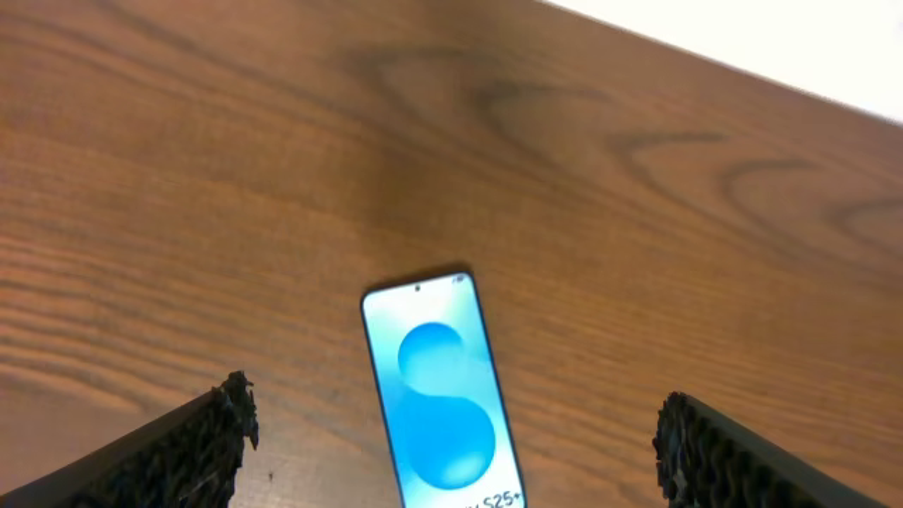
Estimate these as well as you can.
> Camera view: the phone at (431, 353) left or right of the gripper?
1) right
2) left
2
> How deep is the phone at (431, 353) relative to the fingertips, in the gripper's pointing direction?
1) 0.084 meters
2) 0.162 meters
2
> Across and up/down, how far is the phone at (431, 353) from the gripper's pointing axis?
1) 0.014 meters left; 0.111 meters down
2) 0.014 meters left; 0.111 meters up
1
